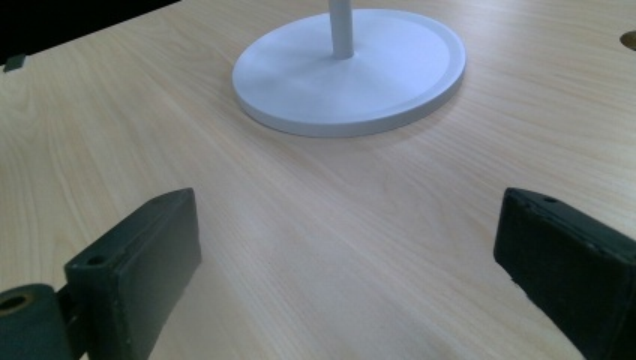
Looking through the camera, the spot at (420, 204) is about 7.3 in away.
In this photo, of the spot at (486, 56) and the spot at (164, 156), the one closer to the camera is the spot at (164, 156).
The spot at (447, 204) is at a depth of 7.3 in.
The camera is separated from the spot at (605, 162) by 7.5 in.
